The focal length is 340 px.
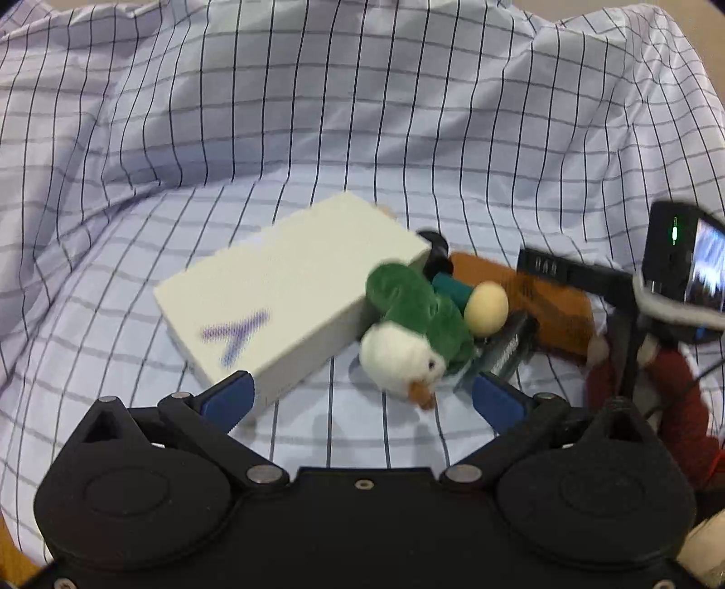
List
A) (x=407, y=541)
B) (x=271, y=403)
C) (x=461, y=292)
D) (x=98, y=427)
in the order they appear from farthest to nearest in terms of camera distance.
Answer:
(x=461, y=292) > (x=271, y=403) > (x=98, y=427) > (x=407, y=541)

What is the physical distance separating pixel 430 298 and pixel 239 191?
10.26 inches

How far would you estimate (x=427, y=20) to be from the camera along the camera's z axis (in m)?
0.278

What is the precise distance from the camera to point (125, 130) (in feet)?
0.919

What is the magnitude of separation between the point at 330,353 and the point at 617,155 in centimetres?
43.3

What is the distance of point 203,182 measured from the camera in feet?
1.182

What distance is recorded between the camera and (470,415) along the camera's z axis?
205 mm

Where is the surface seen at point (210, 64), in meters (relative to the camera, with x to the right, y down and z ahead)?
(-0.159, -0.236, 0.258)

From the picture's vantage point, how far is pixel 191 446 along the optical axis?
68 mm

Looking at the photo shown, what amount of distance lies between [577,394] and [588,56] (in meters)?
0.378

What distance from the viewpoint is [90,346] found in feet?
0.647

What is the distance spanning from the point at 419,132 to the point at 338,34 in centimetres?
15.1

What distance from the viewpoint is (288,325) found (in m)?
0.183

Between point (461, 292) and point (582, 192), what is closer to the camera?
point (461, 292)

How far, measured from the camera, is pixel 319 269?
21.3cm

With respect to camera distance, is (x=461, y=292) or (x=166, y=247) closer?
(x=461, y=292)

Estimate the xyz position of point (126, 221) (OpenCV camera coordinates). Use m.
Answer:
(-0.258, -0.079, 0.289)

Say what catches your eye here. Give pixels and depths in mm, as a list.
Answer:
- white box (281, 290): 198 mm
- beige ball (487, 308): 219 mm
